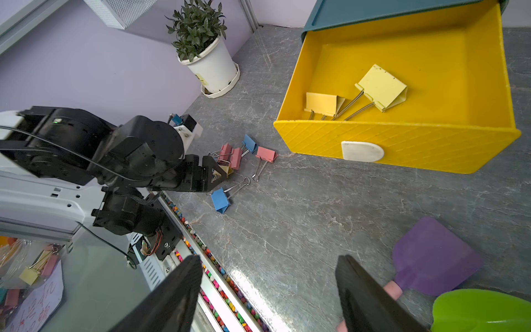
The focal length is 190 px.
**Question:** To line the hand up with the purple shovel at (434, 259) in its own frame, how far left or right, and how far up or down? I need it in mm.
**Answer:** 226 millimeters to the right, then 136 millimeters down

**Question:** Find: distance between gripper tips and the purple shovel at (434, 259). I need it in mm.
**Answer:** 286 millimeters

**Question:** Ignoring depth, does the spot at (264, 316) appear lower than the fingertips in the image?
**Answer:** yes

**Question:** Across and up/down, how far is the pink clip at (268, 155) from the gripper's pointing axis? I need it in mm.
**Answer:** 1 millimeter to the right, then 95 millimeters down

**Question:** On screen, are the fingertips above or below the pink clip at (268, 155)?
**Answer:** below

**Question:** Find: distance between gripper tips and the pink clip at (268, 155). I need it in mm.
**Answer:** 350 millimeters

